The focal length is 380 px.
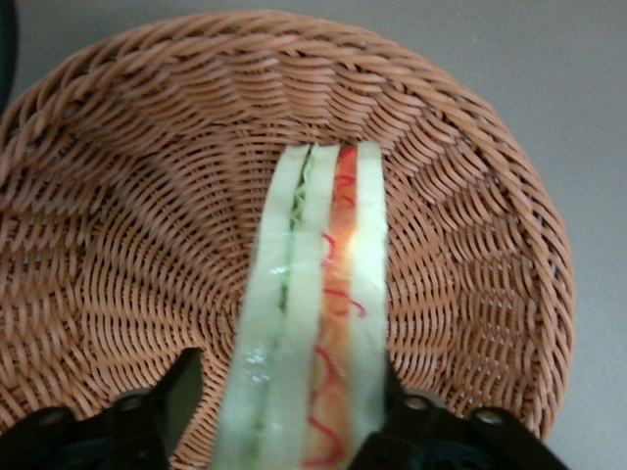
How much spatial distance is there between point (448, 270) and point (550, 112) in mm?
107

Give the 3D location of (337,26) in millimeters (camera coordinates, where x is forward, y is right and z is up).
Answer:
(149, 8, 84)

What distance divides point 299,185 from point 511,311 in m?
0.124

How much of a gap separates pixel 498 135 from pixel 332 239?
82 mm

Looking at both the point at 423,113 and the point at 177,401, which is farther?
the point at 423,113

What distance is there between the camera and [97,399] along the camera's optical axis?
0.725 feet

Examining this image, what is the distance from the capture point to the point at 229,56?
15.4cm

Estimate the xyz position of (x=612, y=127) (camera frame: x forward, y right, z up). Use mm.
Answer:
(217, 170, 64)

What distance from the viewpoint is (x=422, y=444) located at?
90 millimetres

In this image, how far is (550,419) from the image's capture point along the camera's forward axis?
0.603 ft

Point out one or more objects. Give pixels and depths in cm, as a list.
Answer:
- sandwich (313, 323): 13.2 cm

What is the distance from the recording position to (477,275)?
0.665 feet

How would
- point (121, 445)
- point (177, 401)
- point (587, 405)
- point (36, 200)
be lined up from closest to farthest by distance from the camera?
1. point (121, 445)
2. point (177, 401)
3. point (36, 200)
4. point (587, 405)

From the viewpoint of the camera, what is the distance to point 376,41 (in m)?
0.150

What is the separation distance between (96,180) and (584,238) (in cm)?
28.0

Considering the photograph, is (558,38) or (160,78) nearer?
(160,78)

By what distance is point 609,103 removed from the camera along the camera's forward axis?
21.4cm

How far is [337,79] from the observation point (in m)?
0.164
